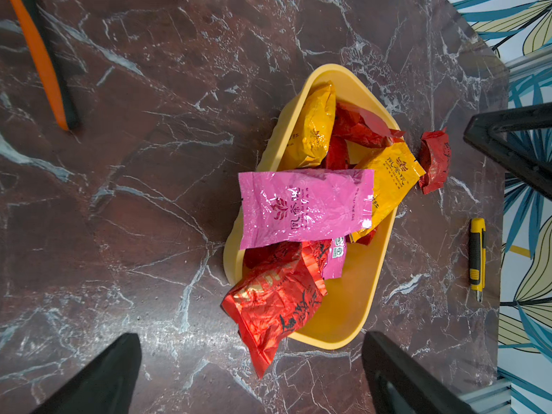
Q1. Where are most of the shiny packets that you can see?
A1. in the yellow container

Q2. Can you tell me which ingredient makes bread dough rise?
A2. yeast

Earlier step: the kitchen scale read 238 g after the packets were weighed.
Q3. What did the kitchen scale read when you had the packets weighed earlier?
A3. 238 g

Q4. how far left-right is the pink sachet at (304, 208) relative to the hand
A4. 4.1 cm right

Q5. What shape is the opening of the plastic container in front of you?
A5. a rounded rectangle

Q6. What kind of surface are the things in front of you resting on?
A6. They are on a dark reddish-brown surface with white marble-like veins.

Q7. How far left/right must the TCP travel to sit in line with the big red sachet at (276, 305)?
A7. 1.8 cm right

